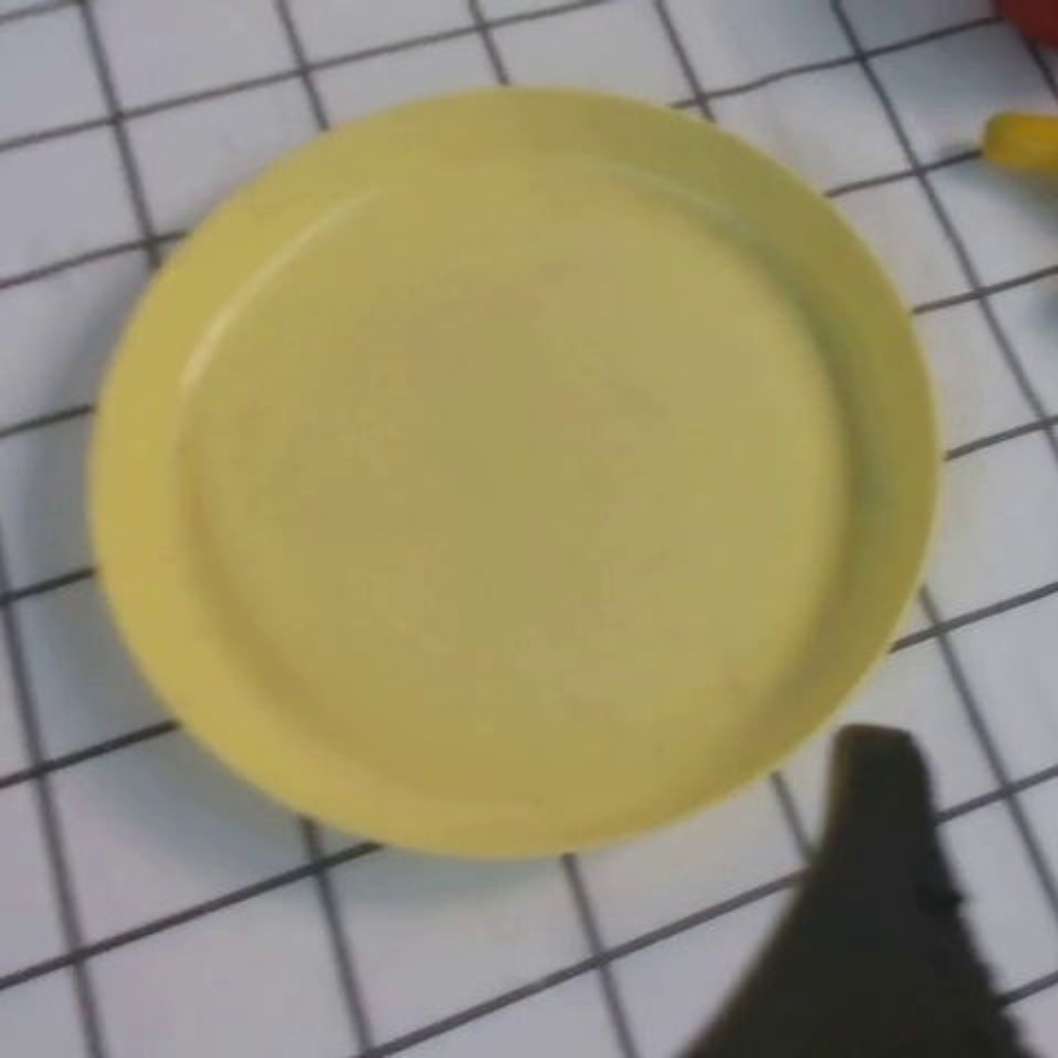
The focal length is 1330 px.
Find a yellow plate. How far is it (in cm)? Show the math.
Pixel: (516, 452)
Edges: (110, 595), (916, 350)
Apparent size = √((916 - 110)² + (595 - 350)²) = 842 px
True size ≈ 18.8 cm
Depth = focal length × true size / apparent size = 1330 × 18.8 / 842 = 29.7 cm
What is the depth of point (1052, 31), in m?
0.356
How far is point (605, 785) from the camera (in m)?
0.290
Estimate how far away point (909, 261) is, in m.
0.347
